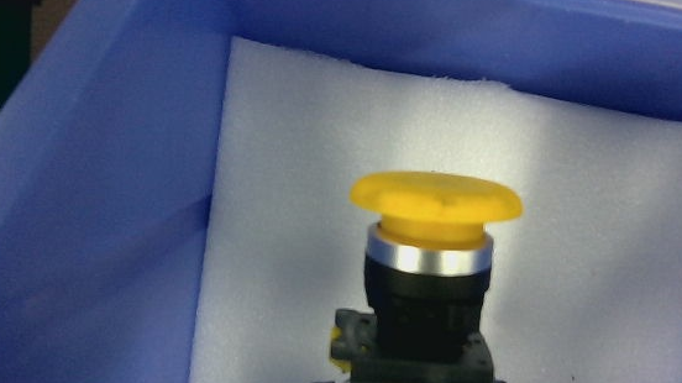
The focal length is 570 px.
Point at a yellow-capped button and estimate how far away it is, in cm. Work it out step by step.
Pixel: (431, 209)
Edges: (359, 207), (520, 212)
Size in pixels = √((520 - 359)² + (212 - 207)²) = 161 px
Real size ≈ 3.9 cm
Distance = focal length × real size / size in pixels = 570 × 3.9 / 161 = 13.8 cm
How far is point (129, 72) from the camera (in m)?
0.12
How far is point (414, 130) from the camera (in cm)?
18.5
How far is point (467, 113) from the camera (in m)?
0.18
